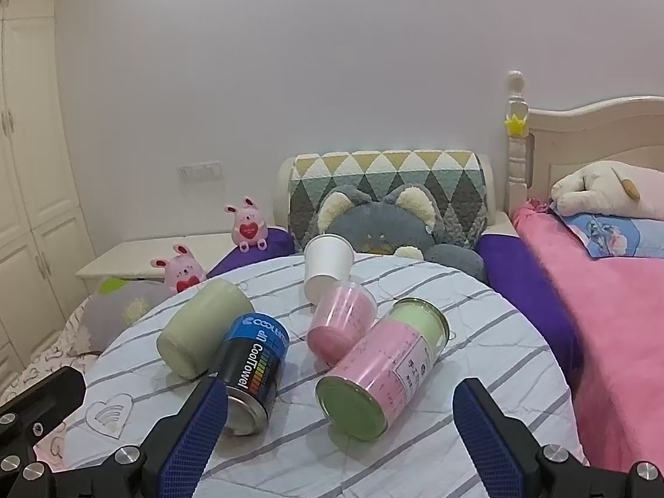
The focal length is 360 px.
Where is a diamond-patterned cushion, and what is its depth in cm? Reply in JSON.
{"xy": [453, 174], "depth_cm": 108.1}
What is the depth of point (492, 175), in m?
1.076
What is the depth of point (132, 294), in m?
1.173
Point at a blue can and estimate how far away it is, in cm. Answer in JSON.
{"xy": [256, 344], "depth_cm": 31.7}
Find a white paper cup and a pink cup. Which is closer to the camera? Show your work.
White paper cup: pixel (330, 255), depth ≈ 47.7 cm
Pink cup: pixel (346, 310), depth ≈ 35.9 cm
Depths: 35.9 < 47.7
Closer: pink cup
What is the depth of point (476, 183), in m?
1.059
